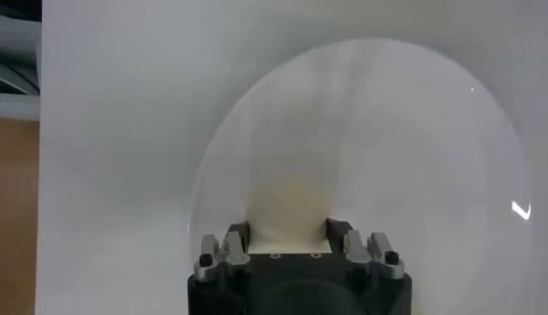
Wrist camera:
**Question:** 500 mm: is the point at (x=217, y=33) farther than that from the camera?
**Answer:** no

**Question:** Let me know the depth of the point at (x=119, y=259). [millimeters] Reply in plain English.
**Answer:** The point at (x=119, y=259) is at a depth of 223 mm.

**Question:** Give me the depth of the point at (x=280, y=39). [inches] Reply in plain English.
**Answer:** The point at (x=280, y=39) lies at roughly 9.3 in from the camera.

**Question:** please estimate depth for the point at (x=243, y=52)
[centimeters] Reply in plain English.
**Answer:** The point at (x=243, y=52) lies at roughly 23.2 cm from the camera.

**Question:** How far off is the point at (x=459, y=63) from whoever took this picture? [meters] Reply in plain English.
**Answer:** The range from the camera to the point at (x=459, y=63) is 0.266 m.

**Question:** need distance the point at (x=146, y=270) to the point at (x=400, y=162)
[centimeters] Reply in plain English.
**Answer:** Between the point at (x=146, y=270) and the point at (x=400, y=162), the distance is 23.6 cm.

